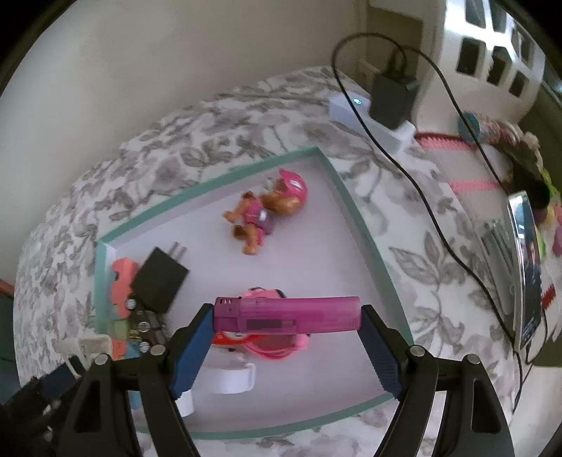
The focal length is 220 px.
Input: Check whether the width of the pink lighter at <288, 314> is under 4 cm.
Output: yep
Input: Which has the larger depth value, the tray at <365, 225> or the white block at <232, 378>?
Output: Of the tray at <365, 225> and the white block at <232, 378>, the one farther from the camera is the tray.
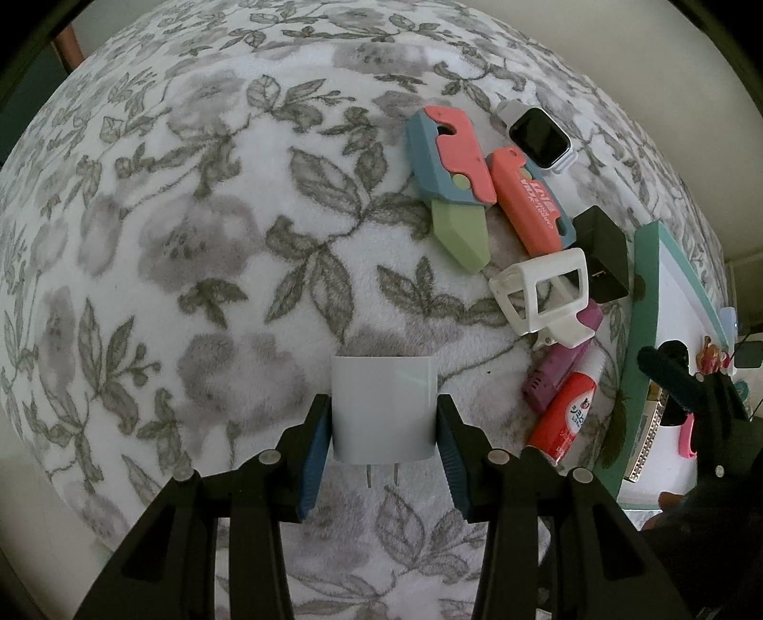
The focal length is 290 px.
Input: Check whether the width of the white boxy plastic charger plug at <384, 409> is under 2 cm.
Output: nope
